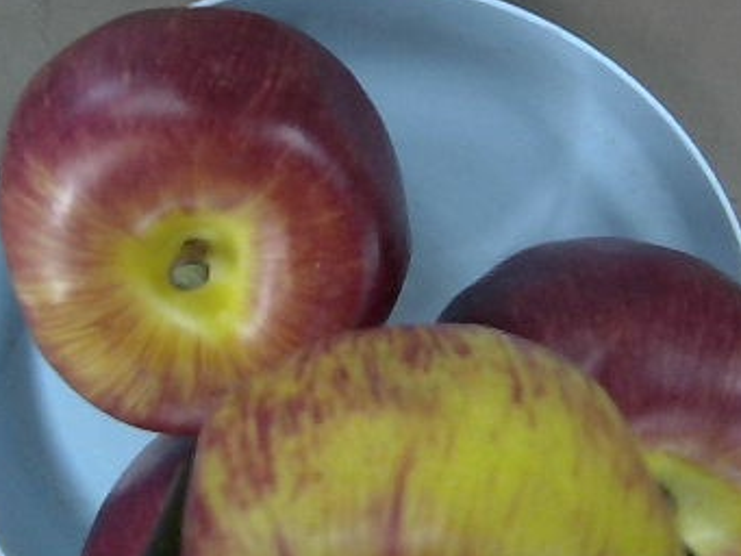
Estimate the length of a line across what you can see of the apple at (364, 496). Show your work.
Real size ≈ 5.4 cm
Endpoints: (187, 496), (666, 496)
Size in the image = 666 − 187 = 479 px
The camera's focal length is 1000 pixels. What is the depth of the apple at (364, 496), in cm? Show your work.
Distance = focal length × real size ÷ size in the image = 1000 × 5.4 ÷ 479 = 11.3 cm
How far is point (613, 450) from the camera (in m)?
0.113
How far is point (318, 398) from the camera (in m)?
0.116
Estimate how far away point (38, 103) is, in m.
0.169
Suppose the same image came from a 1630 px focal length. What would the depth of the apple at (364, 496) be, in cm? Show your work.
Distance = focal length × real size ÷ size in the image = 1630 × 5.4 ÷ 479 = 18.4 cm
